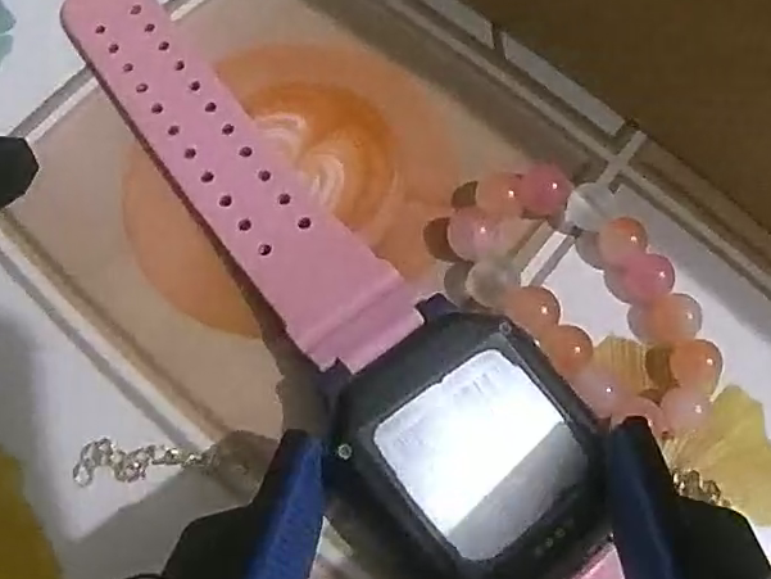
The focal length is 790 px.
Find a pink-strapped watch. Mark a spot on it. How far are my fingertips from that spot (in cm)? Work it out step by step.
Where the fingertips would meet: at (462, 473), depth ≈ 12.9 cm
Pink-strapped watch: at (463, 447), depth ≈ 12.2 cm
Ahead = object depth − fingertip depth = 12.2 − 12.9 = -0.7 cm
Right of the fingertips ≈ 0.0 cm
Down from the fingertips ≈ -0.6 cm
Straight-line distance = √(ahead² + right² + down²) = √((-0.7)² + 0.0² + (-0.6)²) = 0.9 cm
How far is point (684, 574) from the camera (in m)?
0.082
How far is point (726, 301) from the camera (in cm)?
16.0
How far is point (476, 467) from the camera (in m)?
0.121
